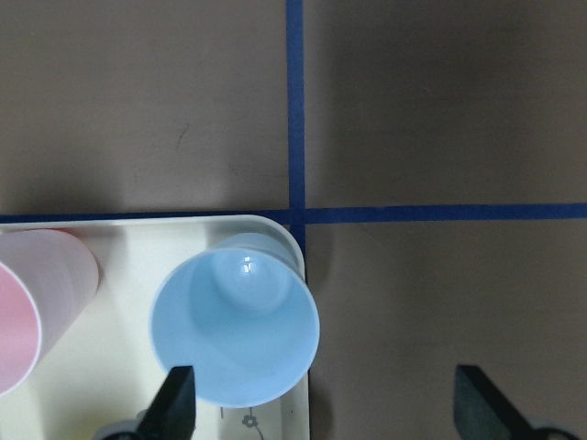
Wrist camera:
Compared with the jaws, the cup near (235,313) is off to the left.
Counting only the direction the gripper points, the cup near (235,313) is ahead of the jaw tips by 11 centimetres.
